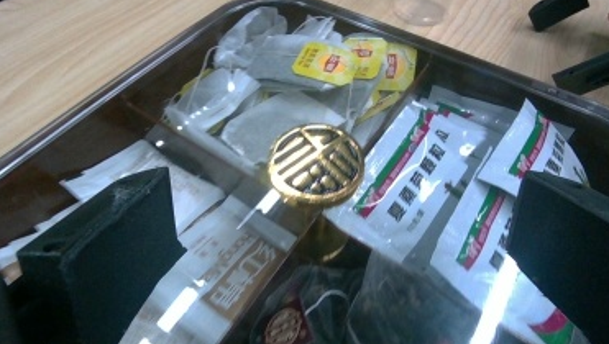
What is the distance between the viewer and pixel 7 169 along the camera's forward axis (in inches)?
6.24

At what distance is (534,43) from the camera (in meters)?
0.301

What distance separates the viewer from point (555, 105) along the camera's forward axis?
178 mm

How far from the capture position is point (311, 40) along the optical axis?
8.02 inches

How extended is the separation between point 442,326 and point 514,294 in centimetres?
3.2

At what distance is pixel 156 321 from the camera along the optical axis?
0.140 m

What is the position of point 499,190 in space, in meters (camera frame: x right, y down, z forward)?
(0.084, 0.008, 0.152)

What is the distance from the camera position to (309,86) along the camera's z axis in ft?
0.606

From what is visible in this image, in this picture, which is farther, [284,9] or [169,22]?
[169,22]

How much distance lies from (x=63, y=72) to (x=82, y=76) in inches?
0.71

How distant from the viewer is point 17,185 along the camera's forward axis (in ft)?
0.540

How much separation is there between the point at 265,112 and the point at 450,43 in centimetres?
20.0

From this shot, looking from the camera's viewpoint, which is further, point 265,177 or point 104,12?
point 104,12

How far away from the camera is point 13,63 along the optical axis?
294mm

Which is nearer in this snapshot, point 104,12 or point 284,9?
point 284,9

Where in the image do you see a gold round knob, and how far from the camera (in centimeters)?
[314, 164], 11.7 centimeters

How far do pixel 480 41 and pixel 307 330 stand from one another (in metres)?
0.283

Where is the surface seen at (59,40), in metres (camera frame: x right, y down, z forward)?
(-0.213, -0.115, 0.310)
